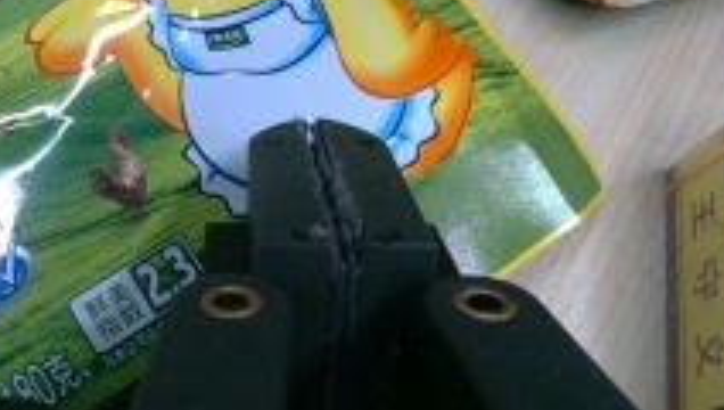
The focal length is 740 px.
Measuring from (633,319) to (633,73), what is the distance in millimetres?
52

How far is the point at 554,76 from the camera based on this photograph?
0.510 ft

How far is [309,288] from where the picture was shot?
0.077m

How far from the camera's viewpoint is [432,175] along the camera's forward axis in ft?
0.403

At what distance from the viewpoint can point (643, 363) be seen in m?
0.136

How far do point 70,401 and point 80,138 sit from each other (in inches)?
1.47

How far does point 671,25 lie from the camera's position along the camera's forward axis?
6.55 inches

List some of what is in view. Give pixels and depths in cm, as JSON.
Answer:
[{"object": "yellow pouch", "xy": [32, 70], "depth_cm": 10.8}]

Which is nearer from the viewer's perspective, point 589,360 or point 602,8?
point 589,360

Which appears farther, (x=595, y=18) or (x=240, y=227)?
(x=595, y=18)

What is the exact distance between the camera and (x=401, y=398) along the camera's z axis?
8.1cm

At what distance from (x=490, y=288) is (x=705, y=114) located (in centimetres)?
10.4

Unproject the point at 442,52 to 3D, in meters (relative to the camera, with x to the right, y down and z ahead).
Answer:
(0.014, -0.027, 0.132)

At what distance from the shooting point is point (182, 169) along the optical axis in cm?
10.8

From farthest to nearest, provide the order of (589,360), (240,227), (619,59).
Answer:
(619,59) → (240,227) → (589,360)

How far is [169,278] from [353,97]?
1.67 inches

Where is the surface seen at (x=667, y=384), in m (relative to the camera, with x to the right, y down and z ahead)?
(0.050, 0.029, 0.136)

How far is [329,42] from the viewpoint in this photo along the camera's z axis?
0.124m
